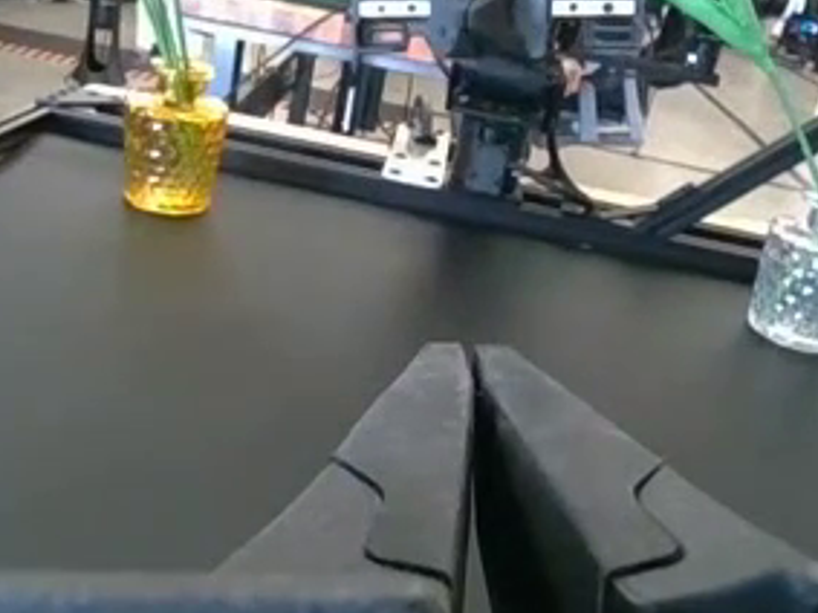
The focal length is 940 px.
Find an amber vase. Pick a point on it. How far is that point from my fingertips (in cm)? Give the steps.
Where the fingertips would meet: at (477, 395), depth ≈ 11.0 cm
Amber vase: at (174, 117), depth ≈ 62.6 cm
Forward = object depth - fingertip depth = 62.6 - 11.0 = 51.6 cm
Right of the fingertips ≈ -15.4 cm
Down from the fingertips ≈ -9.5 cm
Distance = sqrt(forward^2 + right^2 + down^2) = sqrt(51.6^2 + (-15.4)^2 + (-9.5)^2) = 54.7 cm
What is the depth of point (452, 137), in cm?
85.5
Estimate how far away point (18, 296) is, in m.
0.503
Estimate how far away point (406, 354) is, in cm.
52.1
